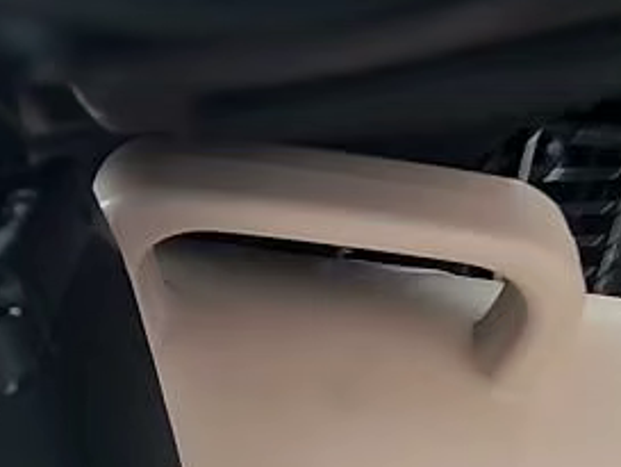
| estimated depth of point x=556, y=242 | 92 mm |
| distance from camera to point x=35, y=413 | 46 mm |
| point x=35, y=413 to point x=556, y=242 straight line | 68 mm |
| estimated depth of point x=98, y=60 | 49 mm |
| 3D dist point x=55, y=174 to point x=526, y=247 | 58 mm |
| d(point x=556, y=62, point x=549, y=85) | 3 mm |
